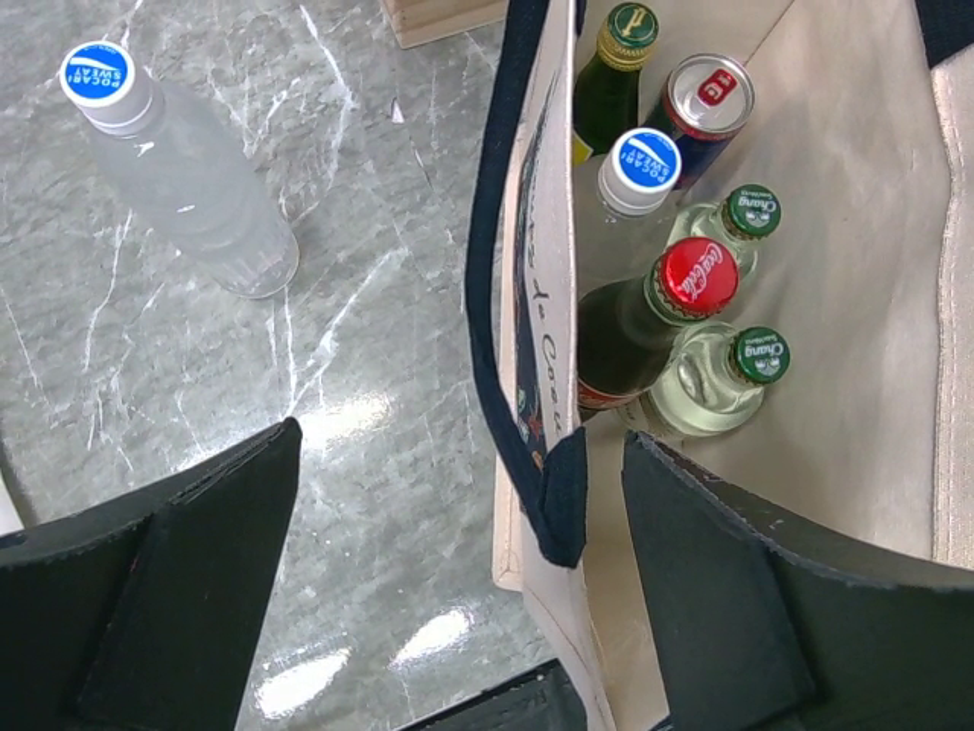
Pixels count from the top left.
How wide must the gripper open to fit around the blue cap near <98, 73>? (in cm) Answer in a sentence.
A gripper closing on the blue cap near <98, 73> needs an opening of about 2.6 cm.

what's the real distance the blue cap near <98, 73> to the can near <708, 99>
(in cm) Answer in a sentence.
The distance from the blue cap near <98, 73> to the can near <708, 99> is 30.2 cm.

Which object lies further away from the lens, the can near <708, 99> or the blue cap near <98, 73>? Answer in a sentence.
Of the can near <708, 99> and the blue cap near <98, 73>, the one with the larger depth is the can.

